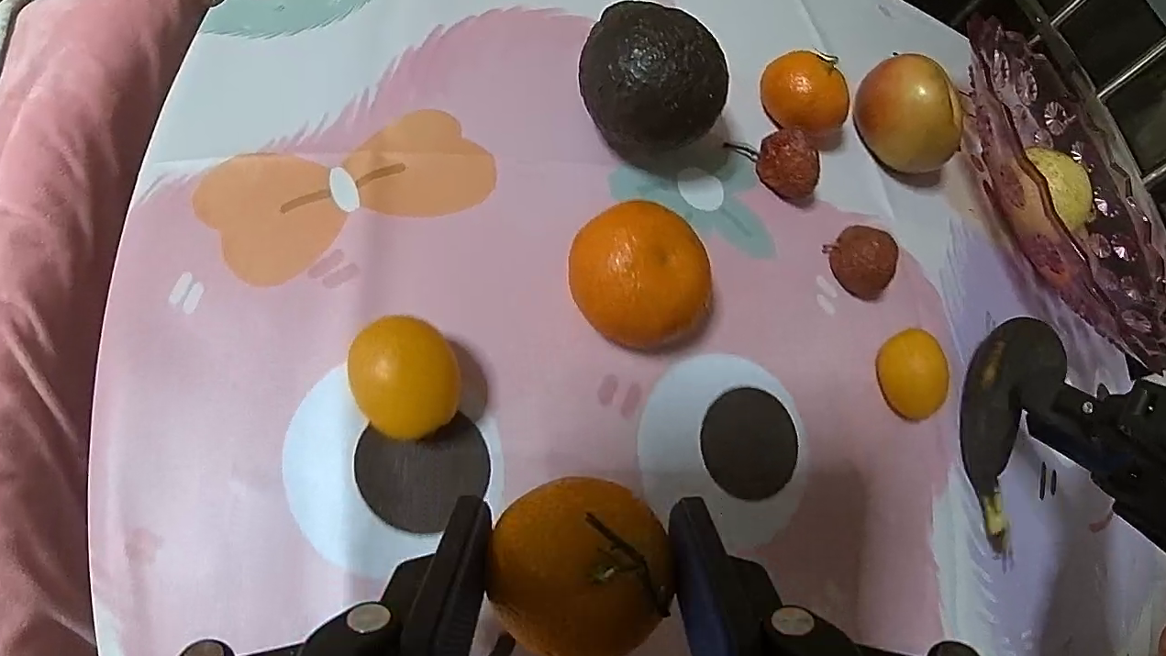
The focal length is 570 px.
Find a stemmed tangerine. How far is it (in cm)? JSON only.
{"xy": [581, 567], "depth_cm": 10.2}
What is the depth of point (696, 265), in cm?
17.0
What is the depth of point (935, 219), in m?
0.264
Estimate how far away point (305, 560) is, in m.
0.149
